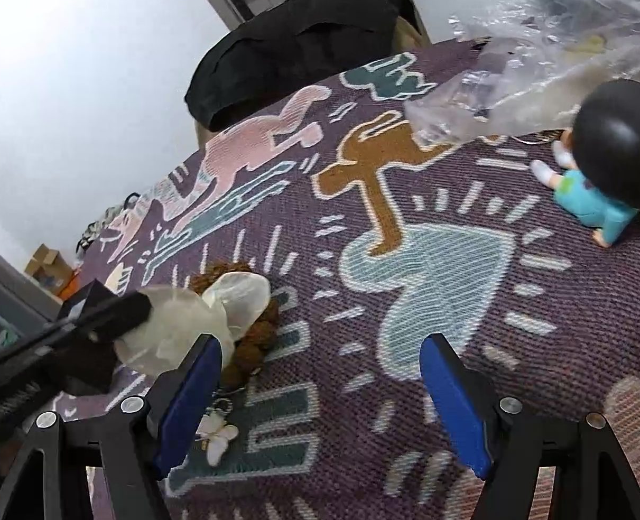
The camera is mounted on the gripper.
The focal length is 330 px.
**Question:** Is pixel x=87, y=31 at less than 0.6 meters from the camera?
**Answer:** No.

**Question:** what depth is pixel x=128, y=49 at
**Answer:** About 1.191 meters.

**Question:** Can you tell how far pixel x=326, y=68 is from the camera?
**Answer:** About 0.509 meters.

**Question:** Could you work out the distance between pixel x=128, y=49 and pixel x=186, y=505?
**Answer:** About 1.841 meters.

